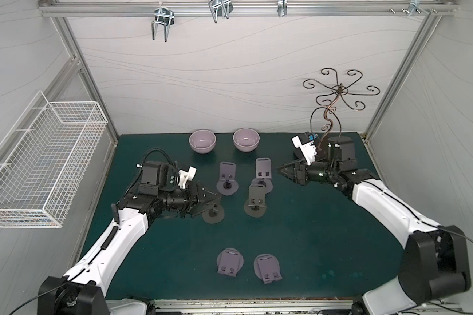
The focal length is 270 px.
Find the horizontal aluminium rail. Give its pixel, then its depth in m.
(43, 7), 0.779 m
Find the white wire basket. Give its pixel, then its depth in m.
(37, 177), 0.697 m
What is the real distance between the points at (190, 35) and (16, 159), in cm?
62.7
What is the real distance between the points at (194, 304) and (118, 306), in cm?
31.9
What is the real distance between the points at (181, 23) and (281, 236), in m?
0.792
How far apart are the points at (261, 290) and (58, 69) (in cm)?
96.7
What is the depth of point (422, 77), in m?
0.937
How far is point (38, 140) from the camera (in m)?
0.737
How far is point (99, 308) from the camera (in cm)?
41.0
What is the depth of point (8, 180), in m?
0.636
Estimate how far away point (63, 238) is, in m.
0.889
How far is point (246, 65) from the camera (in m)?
1.011
